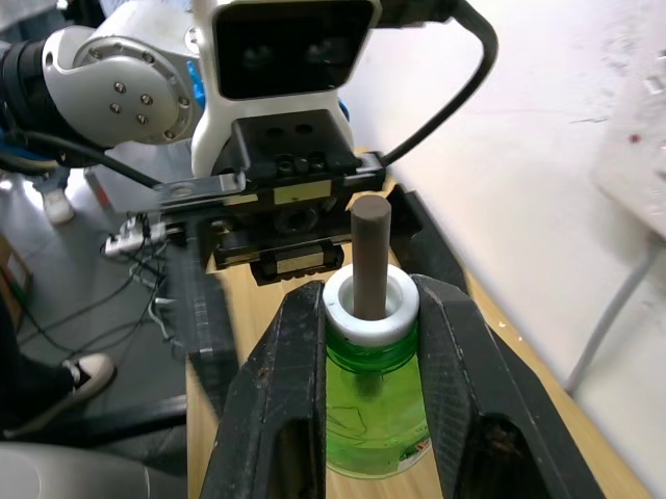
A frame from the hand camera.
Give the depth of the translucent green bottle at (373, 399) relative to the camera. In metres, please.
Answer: ~0.095 m
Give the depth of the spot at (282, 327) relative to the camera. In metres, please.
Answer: ~0.078 m
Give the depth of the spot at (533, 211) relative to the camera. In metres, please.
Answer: ~0.314 m
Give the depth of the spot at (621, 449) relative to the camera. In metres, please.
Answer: ~0.281 m
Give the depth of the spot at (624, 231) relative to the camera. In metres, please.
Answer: ~0.235 m
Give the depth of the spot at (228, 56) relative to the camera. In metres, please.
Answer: ~0.112 m
